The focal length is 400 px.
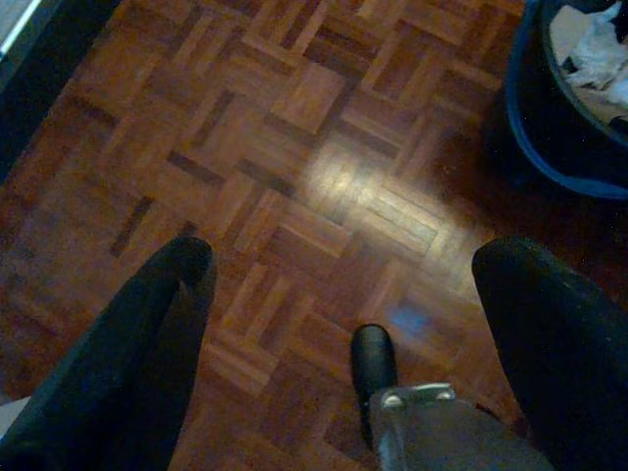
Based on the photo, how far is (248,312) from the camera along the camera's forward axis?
2.209ft

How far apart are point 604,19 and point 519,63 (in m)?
0.218

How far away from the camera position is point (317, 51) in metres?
0.732

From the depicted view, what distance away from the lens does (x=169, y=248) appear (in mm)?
94

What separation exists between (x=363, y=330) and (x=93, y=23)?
0.756m

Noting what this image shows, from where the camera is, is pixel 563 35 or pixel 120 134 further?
pixel 120 134

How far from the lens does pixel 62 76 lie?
74.9 centimetres

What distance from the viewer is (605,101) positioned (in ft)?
1.632

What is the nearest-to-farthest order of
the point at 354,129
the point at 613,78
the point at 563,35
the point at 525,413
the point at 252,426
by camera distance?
the point at 525,413, the point at 563,35, the point at 613,78, the point at 252,426, the point at 354,129

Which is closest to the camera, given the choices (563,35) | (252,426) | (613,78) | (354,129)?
(563,35)

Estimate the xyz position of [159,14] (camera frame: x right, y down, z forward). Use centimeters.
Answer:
(-30.7, -42.6, 76.9)

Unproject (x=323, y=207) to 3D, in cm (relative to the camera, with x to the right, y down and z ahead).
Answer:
(1.1, -4.4, 68.7)

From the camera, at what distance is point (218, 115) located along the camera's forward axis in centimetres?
73.0

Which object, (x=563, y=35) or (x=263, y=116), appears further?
(x=263, y=116)

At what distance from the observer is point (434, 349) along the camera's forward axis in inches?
25.09

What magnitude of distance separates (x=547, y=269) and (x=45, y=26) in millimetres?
870

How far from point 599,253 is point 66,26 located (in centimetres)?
99.8

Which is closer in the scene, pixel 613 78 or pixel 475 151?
pixel 613 78

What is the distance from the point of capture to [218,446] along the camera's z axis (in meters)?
0.647

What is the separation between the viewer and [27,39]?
2.211 ft

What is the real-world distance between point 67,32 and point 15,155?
248 mm

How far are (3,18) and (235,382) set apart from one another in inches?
28.15

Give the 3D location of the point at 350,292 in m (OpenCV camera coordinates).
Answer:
(0.056, 0.100, 0.662)
